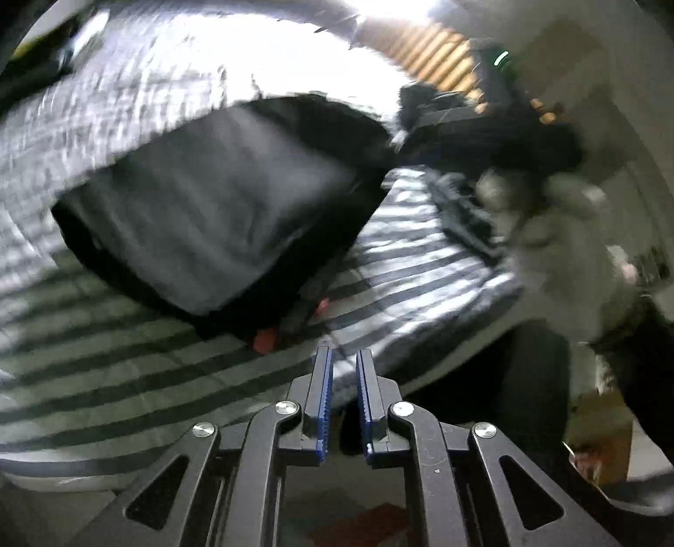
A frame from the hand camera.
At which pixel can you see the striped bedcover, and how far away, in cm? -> <123, 380>, 12.1 cm
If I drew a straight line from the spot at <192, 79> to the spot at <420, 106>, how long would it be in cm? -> 42.2 cm.
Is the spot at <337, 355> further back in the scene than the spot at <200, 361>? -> Yes.
